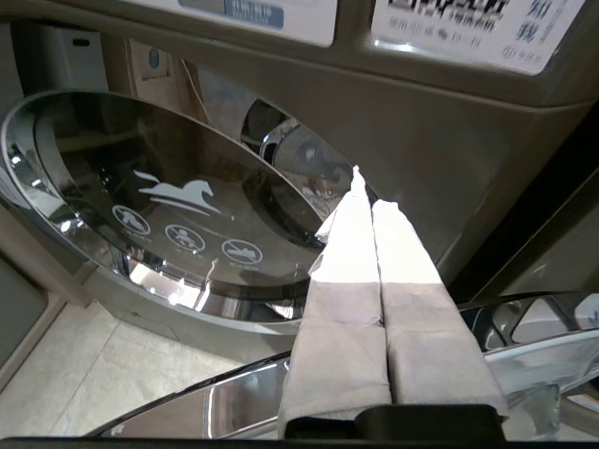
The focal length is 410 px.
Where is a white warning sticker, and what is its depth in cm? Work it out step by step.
Pixel: (503, 33)
Opposite edges: (372, 37), (563, 37)
Size in the image = 563 − 372 = 191 px
Physical size ≈ 10.2 cm
Depth = focal length × physical size / size in the image = 410 × 10.2 / 191 = 21.9 cm
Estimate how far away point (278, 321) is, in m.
0.626
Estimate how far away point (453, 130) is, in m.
0.280
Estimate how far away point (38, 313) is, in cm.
100.7
